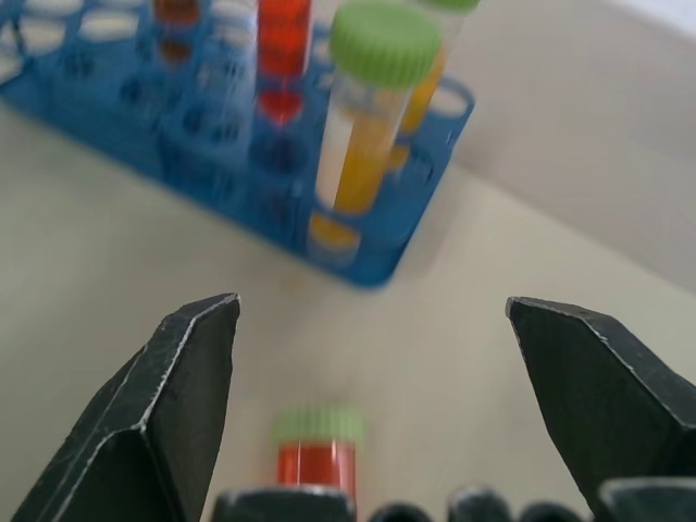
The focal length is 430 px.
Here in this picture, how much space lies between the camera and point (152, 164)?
224 mm

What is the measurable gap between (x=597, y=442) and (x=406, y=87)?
4.40 inches

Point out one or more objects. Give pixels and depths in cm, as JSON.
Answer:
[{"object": "yellow tube", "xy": [365, 121], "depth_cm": 15.4}, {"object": "red tube", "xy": [317, 449], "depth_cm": 15.3}]

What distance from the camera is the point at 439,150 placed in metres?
0.223

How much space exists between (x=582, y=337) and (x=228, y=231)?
0.599 feet

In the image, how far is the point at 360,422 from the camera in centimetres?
17.6

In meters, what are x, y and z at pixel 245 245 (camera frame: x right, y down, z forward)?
(-0.050, -0.008, 0.222)

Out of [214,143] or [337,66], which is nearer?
[337,66]

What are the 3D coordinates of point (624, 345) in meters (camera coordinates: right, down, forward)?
(0.046, 0.014, 0.069)

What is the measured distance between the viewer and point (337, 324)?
0.678 feet

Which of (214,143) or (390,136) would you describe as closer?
(390,136)

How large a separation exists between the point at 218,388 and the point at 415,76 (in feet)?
0.357

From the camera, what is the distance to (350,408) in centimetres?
18.0

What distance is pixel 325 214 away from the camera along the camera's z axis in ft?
0.647

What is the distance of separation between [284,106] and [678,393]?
0.207 m

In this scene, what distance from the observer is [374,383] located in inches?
7.46

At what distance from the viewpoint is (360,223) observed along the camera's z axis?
0.192 metres

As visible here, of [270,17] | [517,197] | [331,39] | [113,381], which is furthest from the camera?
[517,197]
